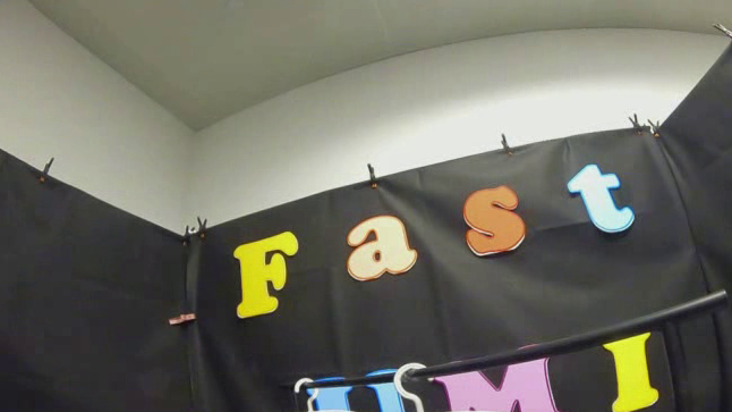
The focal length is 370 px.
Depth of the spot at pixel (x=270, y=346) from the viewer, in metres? approximately 1.09 meters
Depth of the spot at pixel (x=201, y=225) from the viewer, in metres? approximately 1.33 meters
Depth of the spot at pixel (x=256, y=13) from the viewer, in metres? approximately 1.85 meters
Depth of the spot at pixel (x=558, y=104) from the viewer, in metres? approximately 1.72 meters
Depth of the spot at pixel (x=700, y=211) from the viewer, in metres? approximately 0.89 meters
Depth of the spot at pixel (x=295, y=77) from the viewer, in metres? approximately 2.39 meters
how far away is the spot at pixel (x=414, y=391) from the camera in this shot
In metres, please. approximately 0.94 meters
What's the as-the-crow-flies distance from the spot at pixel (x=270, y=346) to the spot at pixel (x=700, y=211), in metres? approximately 1.64 meters
